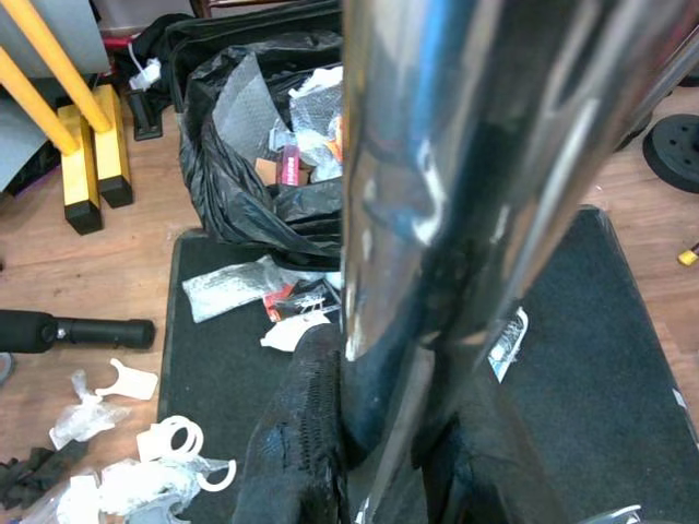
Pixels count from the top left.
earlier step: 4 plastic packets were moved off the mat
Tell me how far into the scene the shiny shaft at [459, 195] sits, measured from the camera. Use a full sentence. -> Relative to the camera, the shiny shaft at [459, 195] sits at a depth of 49 mm.
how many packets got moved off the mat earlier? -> 4 packets
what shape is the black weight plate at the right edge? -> round, like a disc
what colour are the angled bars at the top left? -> they're yellow with black ends.
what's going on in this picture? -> a big shiny object blocks the middle of a view of a wooden floor with a dark mat, an open black bag of packaging and scattered plastic bits.
